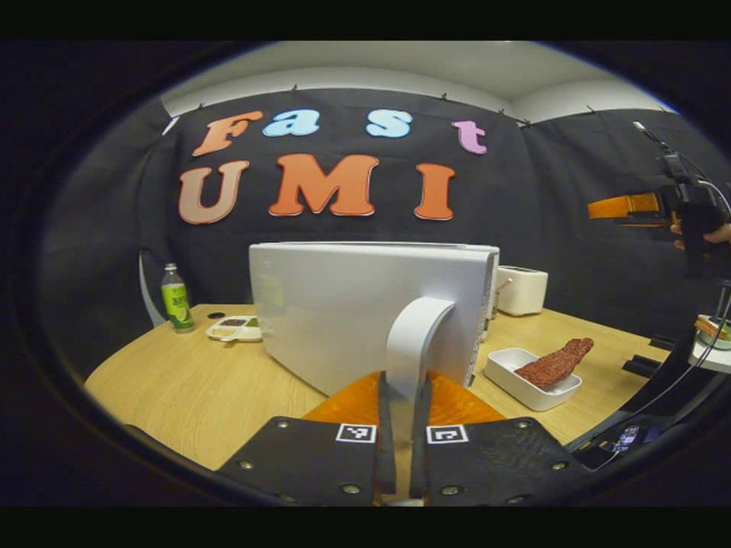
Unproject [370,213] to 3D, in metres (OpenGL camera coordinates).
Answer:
(0.014, 0.250, -0.863)

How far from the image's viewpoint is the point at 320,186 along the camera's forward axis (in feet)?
2.68

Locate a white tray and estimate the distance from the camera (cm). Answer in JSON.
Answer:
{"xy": [511, 377], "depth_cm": 26.4}

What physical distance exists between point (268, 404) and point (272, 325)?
13.4cm

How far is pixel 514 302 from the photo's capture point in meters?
0.59

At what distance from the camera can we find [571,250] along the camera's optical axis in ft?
2.48

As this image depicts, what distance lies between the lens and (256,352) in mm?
434

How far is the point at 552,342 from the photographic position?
0.41m

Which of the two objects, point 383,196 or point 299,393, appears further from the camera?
point 383,196

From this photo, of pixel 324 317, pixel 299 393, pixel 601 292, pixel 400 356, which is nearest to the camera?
pixel 400 356

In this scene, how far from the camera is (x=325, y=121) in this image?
79.4cm

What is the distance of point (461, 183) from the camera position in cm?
90.9

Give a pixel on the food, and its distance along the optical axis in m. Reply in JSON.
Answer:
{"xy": [553, 364], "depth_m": 0.252}

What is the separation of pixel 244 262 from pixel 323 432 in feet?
2.87

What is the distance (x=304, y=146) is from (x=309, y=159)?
0.07 m

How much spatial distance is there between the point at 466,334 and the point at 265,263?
0.27m

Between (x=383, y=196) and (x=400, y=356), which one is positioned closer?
(x=400, y=356)

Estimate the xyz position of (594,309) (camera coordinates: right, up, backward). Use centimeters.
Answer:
(95.2, -16.9, -67.6)

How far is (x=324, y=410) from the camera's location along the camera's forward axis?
9.3 cm

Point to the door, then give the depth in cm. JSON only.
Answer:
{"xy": [359, 304], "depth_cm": 18.3}
